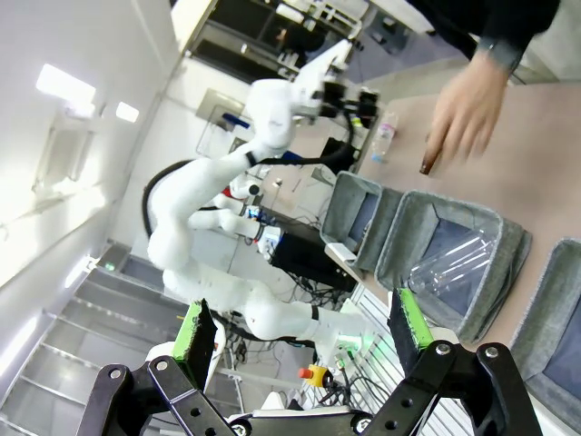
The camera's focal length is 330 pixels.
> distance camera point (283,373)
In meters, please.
3.159 m.
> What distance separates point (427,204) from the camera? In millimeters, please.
693 mm.
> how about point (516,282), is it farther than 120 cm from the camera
No.
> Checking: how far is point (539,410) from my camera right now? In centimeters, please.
28.3 cm.
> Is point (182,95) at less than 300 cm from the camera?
No.
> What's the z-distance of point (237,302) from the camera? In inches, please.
34.9 in.
